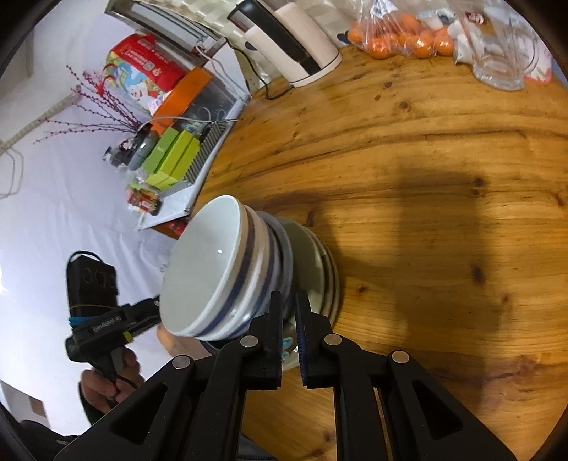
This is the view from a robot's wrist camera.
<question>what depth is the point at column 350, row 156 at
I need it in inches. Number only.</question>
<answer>8.8</answer>
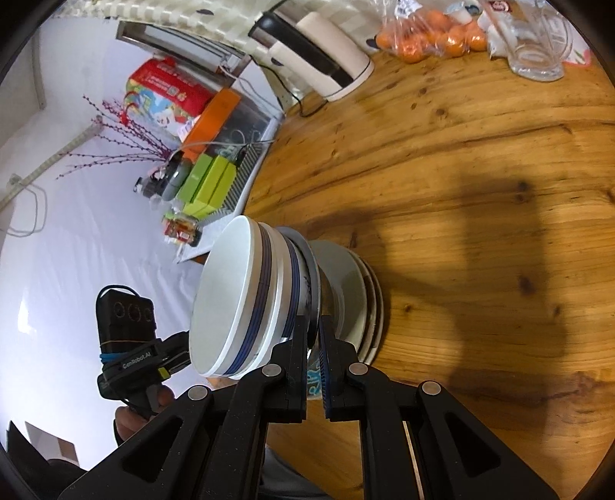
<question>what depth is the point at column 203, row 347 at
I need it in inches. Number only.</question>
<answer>5.9</answer>
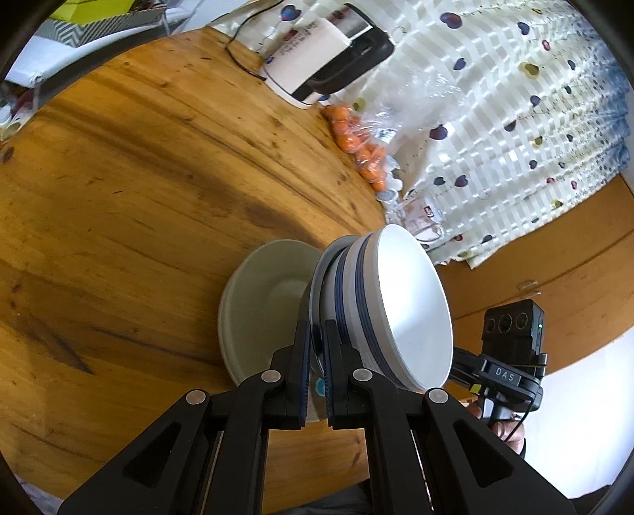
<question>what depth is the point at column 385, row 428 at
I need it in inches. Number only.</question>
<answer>2.1</answer>
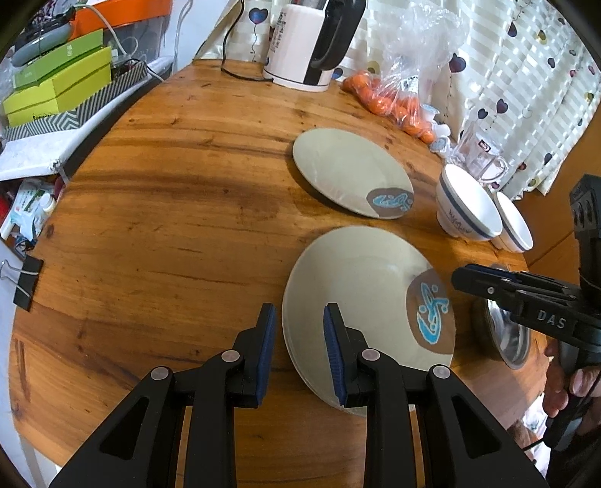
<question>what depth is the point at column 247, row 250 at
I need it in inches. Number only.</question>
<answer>7.1</answer>
